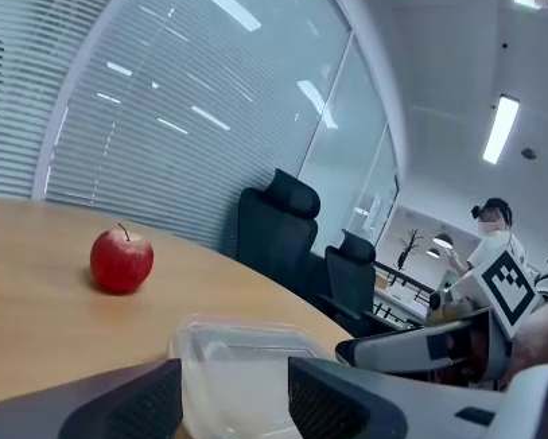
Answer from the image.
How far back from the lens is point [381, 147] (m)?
Around 2.272 m.
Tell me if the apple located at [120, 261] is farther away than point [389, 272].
nope
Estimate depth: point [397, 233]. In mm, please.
3887 mm from the camera.
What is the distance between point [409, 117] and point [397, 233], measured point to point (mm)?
About 2118 mm, straight-line.
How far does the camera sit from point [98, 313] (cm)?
15.5 cm.
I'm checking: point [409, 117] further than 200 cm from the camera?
yep
